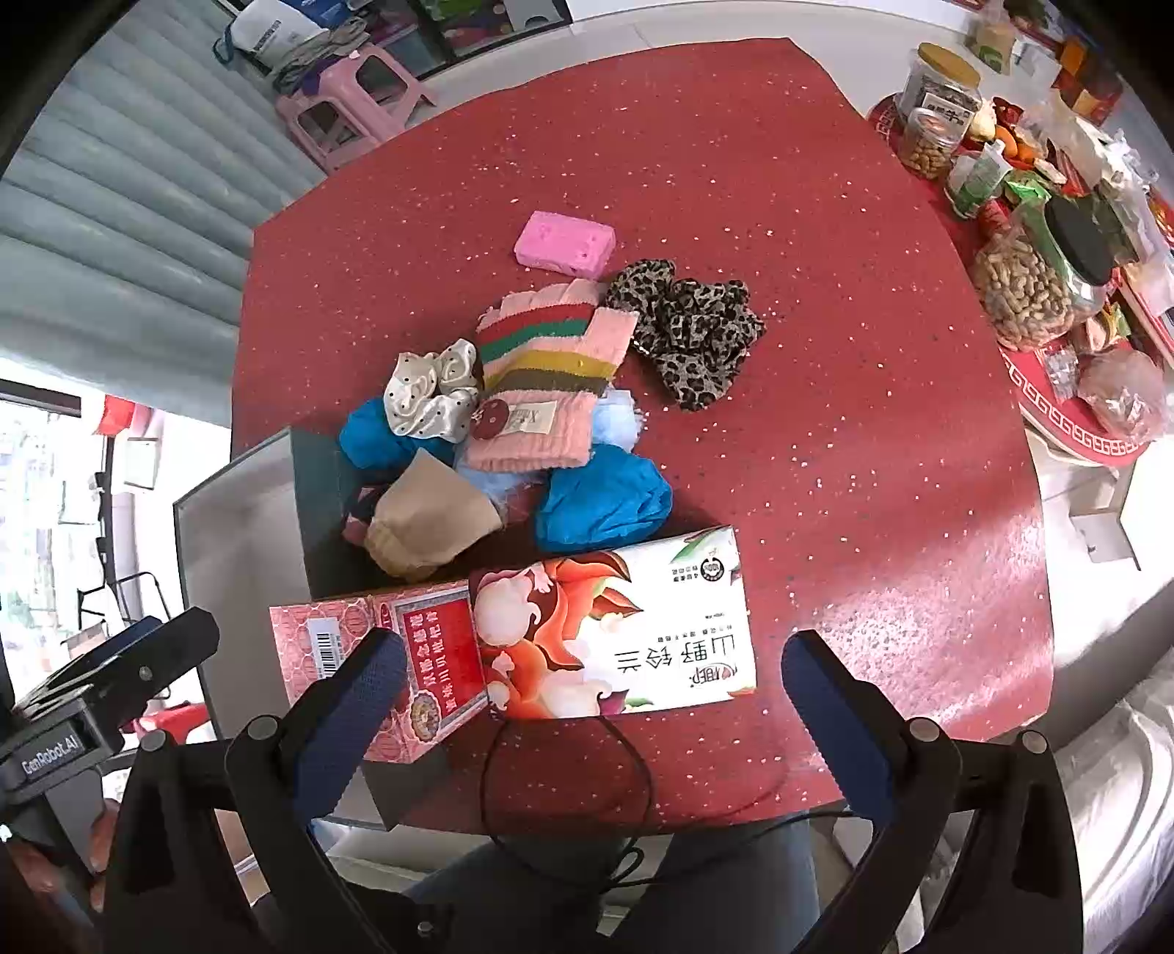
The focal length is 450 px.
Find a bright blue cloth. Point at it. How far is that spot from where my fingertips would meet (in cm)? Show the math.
Where the fingertips would meet: pixel (595, 625), depth ≈ 12.9 cm
Bright blue cloth: pixel (609, 501), depth ≈ 24.7 cm
Ahead = object depth - fingertip depth = 24.7 - 12.9 = 11.8 cm
Right of the fingertips ≈ 0.9 cm
Down from the fingertips ≈ -3.6 cm
Straight-line distance = sqrt(ahead^2 + right^2 + down^2) = sqrt(11.8^2 + 0.9^2 + (-3.6)^2) = 12.4 cm
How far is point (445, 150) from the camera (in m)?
0.357
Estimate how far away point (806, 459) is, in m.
0.270
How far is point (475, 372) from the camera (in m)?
0.303
